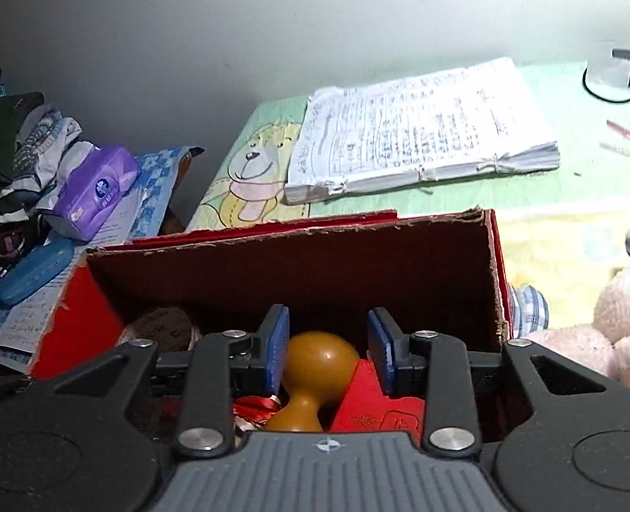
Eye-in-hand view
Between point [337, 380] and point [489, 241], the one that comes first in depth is point [489, 241].
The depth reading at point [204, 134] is 701 mm.
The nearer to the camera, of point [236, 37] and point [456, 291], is point [456, 291].
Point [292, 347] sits 274 mm from the camera.
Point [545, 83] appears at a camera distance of 447 mm.
